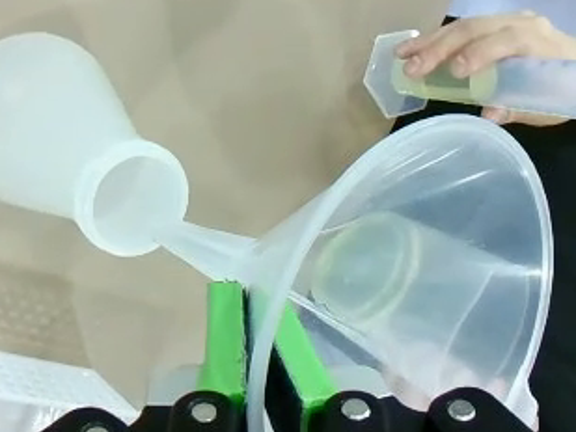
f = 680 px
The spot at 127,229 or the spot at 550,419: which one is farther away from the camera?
The spot at 550,419.

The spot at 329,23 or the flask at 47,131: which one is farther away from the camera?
The spot at 329,23.

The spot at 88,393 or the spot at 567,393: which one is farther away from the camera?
The spot at 567,393.

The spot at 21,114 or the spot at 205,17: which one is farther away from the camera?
The spot at 205,17.

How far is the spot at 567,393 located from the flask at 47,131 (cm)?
43.2 cm.

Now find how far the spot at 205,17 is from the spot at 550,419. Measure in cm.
41.5 cm.

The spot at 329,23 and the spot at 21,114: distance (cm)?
26.9 cm.

